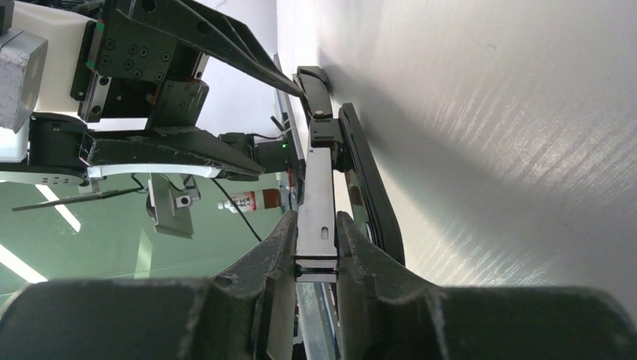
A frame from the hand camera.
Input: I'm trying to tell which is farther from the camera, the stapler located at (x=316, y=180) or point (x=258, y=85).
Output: The farther one is point (x=258, y=85).
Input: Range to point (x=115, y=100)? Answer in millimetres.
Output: 220 mm from the camera.
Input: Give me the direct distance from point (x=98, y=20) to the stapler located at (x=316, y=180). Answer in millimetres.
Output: About 151 mm.
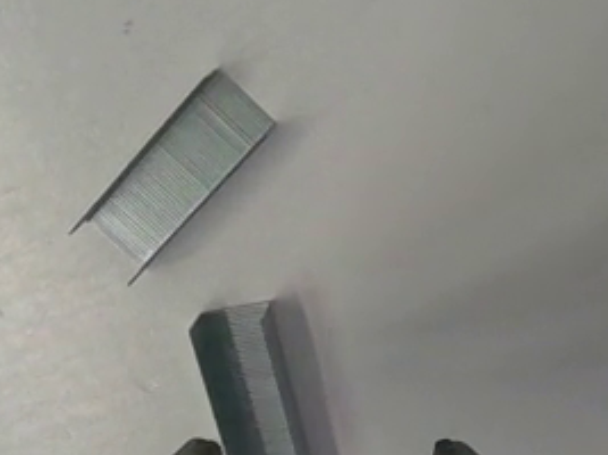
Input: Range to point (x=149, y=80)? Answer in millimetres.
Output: 156 mm from the camera.
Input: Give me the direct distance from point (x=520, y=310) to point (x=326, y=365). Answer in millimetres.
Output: About 34 mm.
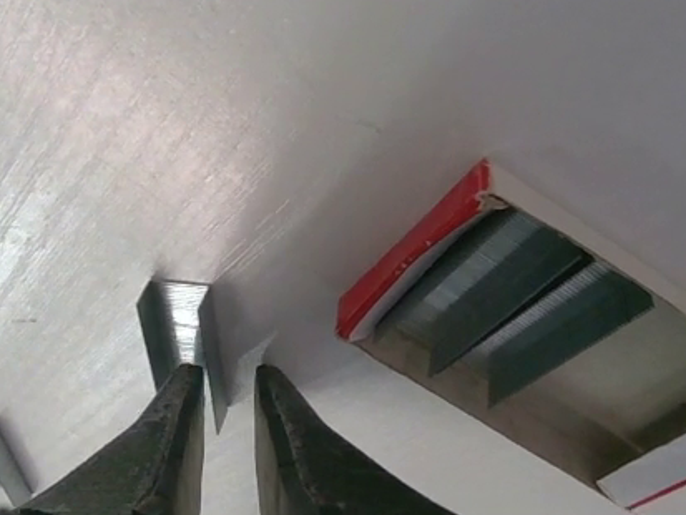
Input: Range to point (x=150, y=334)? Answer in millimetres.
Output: 142 mm from the camera.
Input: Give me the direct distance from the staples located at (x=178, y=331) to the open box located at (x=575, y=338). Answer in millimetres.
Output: About 74 mm.
